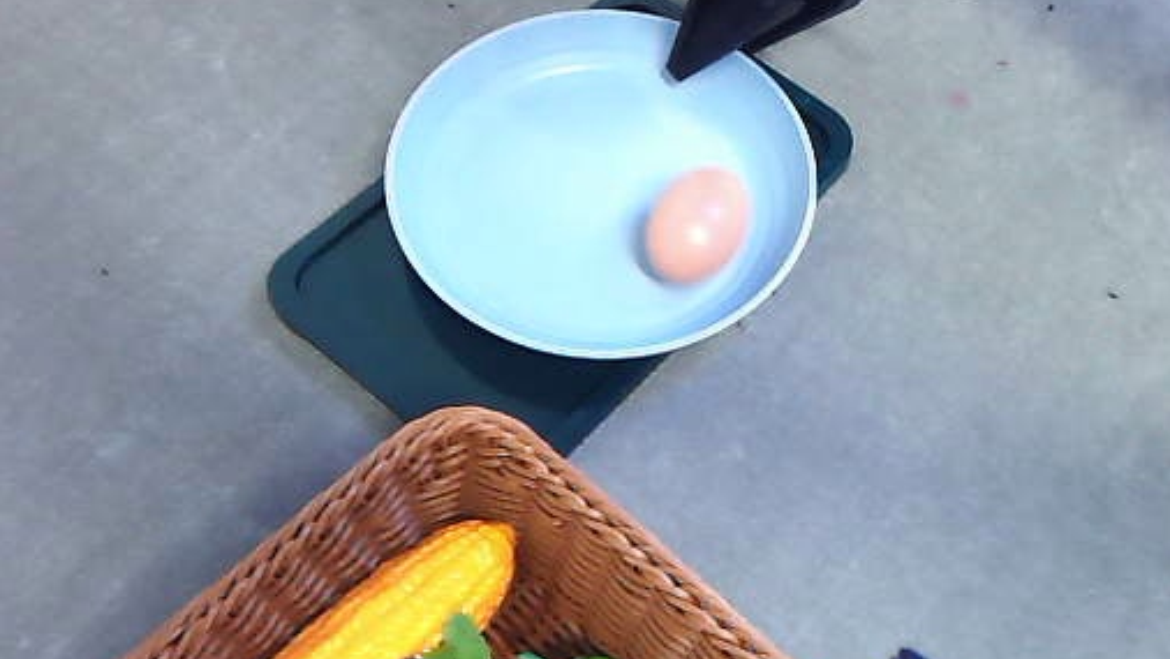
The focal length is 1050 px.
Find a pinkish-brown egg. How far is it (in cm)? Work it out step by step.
Position in the image: (699, 220)
Endpoints: (698, 169), (698, 280)
Size in pixels = 280 - 169 = 111 px
Real size ≈ 5.3 cm
Depth = focal length × real size / size in pixels = 1050 × 5.3 / 111 = 50.1 cm
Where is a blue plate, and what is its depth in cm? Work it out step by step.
Position in the image: (535, 153)
Endpoints: (384, 183), (815, 183)
Size in pixels = 815 - 384 = 431 px
Real size ≈ 20.2 cm
Depth = focal length × real size / size in pixels = 1050 × 20.2 / 431 = 49.2 cm
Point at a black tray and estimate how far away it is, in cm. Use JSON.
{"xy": [345, 290], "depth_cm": 49.4}
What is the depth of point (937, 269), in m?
0.52
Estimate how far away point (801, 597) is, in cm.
44.4
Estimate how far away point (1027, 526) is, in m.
0.46
